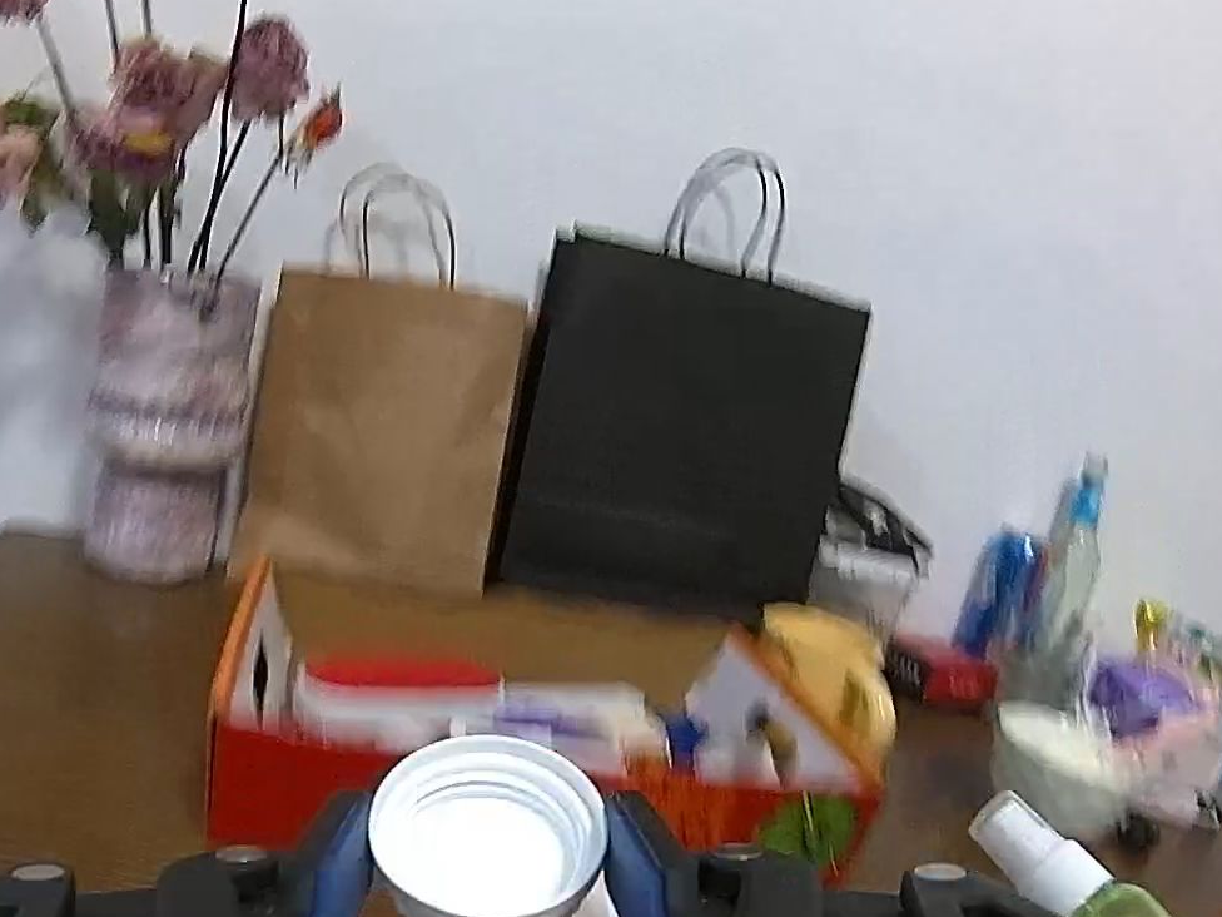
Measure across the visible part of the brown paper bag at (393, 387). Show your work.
Physical size ≈ 20.6 cm
Edge pixels: (265, 366), (512, 408)
Size in the image = √((512 - 265)² + (408 - 366)²) = 251 px
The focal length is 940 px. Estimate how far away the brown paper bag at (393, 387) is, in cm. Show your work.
Depth = focal length × physical size / size in the image = 940 × 20.6 / 251 = 77.1 cm
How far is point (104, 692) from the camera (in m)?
0.513
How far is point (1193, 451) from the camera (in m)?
0.841
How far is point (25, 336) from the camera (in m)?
0.751
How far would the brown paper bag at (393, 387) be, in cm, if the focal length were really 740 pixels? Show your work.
Depth = focal length × physical size / size in the image = 740 × 20.6 / 251 = 60.7 cm
